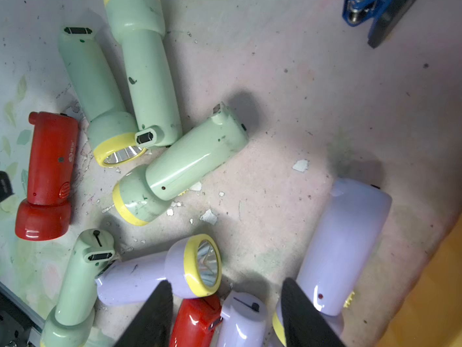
How far does the arm still need to advance before the fingertips are even with the red flashlight at 42,218? No need to be exact. -> About 115 mm
Lateral offset direction of the red flashlight at 42,218 relative to the TCP: left or right? -> Left
